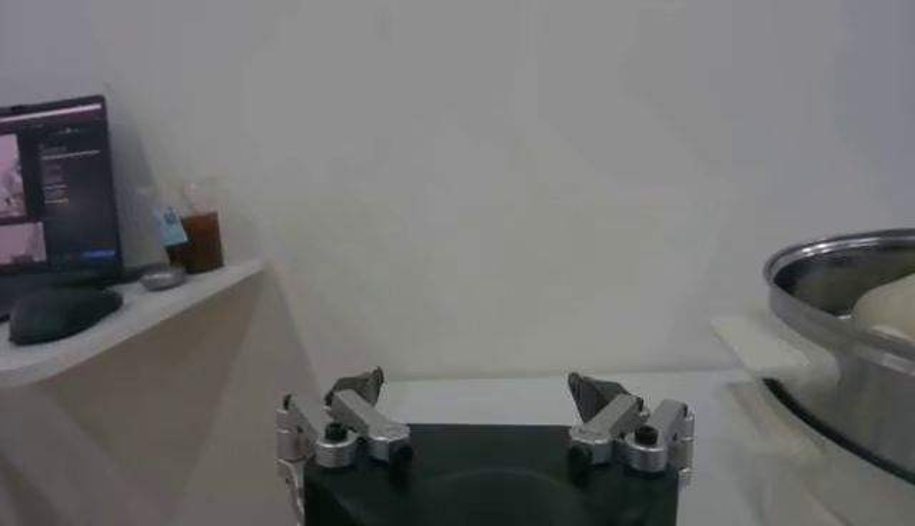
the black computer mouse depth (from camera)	45.1 cm.
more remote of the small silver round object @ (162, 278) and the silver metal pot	The small silver round object.
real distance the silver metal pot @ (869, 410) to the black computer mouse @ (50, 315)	64.8 cm.
